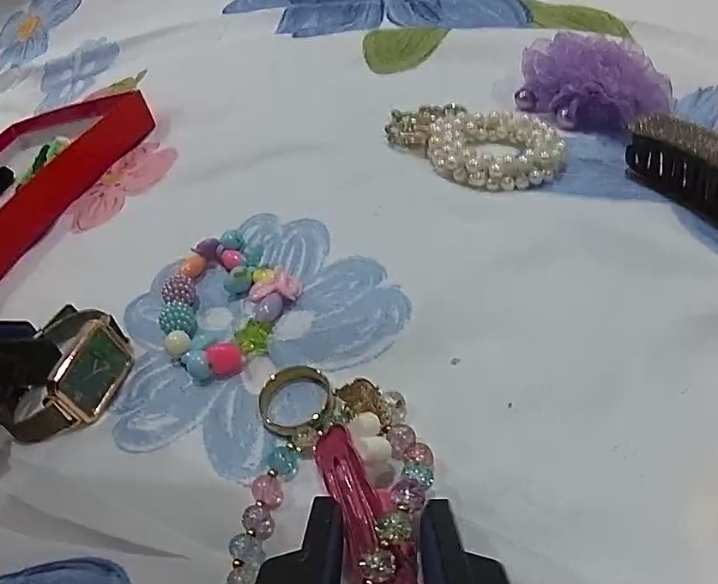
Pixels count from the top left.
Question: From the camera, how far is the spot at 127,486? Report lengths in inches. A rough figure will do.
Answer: about 6 in

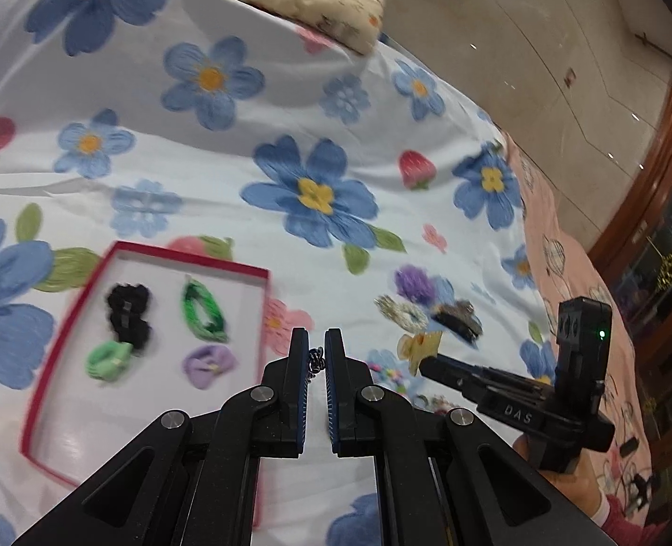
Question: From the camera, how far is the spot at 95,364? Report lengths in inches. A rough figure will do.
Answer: about 8 in

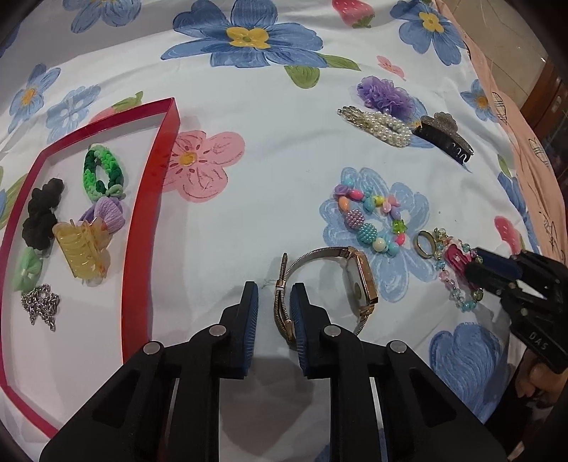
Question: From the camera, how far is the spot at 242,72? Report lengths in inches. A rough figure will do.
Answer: about 8 in

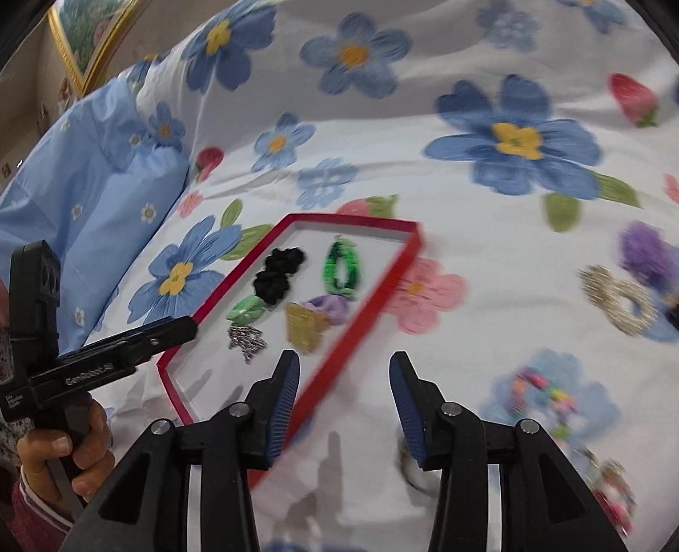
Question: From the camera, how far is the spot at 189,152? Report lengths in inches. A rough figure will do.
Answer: about 24 in

